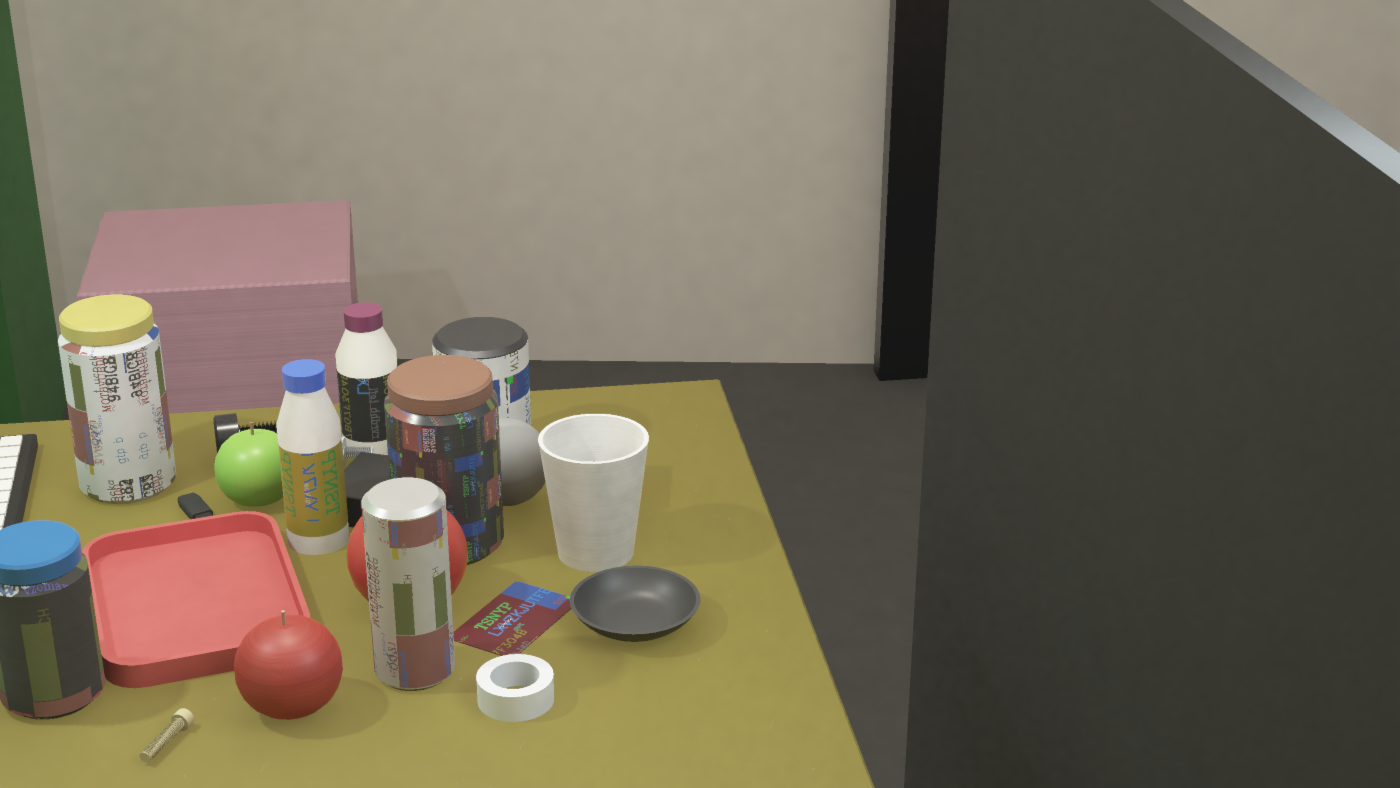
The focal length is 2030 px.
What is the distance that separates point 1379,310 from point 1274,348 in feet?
0.397

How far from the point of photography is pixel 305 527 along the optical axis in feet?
4.842

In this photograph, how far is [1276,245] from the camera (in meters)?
1.063

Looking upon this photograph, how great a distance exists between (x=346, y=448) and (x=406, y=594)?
1.107ft

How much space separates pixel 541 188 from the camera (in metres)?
3.851

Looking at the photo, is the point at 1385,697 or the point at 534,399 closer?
the point at 1385,697

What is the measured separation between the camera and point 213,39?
3.737 meters

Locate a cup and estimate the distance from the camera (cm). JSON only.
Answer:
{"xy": [594, 489], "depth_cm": 142.5}

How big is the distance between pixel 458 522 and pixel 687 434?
27.6 cm

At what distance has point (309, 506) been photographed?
1.468m

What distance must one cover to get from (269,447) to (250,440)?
0.051ft

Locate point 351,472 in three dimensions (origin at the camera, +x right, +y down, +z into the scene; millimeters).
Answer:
(-265, 60, 1546)

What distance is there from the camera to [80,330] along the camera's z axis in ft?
4.885

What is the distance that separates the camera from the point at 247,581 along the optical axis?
4.742 ft

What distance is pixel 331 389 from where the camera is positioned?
2.921 metres

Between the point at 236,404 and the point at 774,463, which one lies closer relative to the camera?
the point at 236,404

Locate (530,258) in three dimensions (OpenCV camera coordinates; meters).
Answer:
(-0.326, -0.261, 3.914)

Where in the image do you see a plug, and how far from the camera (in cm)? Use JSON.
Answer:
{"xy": [194, 506], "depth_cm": 153.4}

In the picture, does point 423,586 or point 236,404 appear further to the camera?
point 236,404
